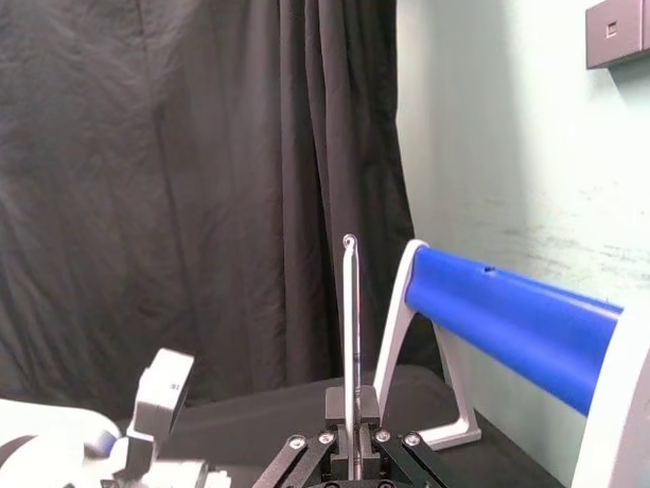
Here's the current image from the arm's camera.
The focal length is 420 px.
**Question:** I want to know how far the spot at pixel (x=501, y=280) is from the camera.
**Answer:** 13.4 in.

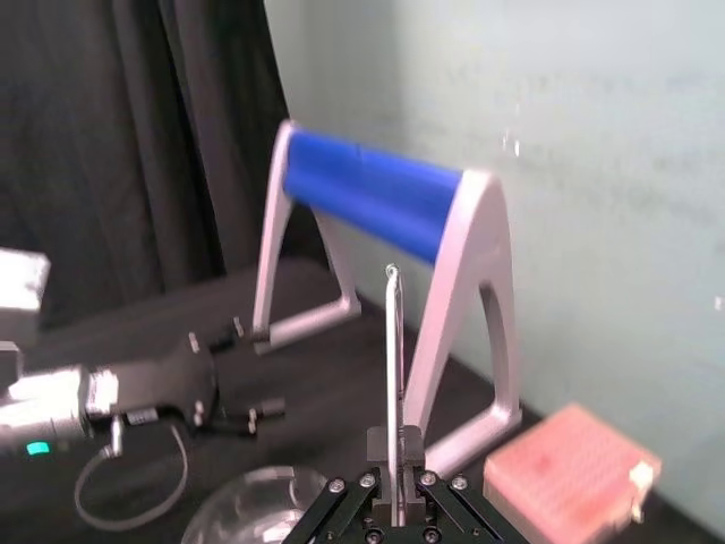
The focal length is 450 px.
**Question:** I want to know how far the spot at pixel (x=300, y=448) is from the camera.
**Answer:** 17.5 in.

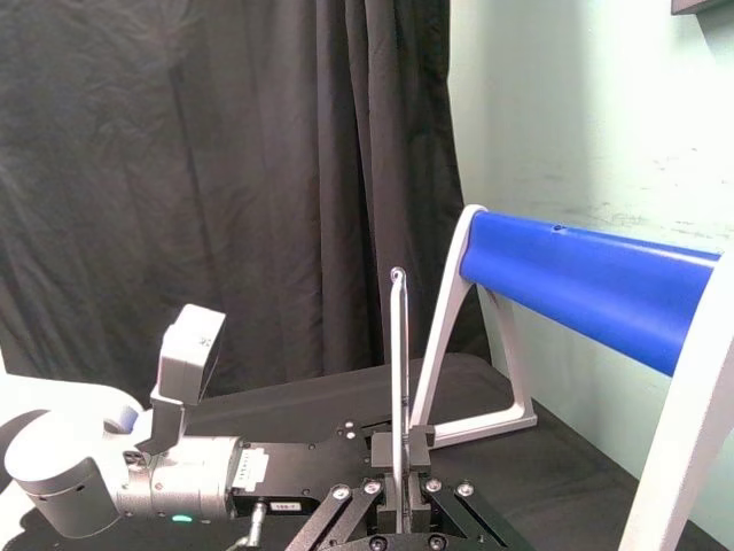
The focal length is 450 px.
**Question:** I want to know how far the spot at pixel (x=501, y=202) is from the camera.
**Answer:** 44.3 in.

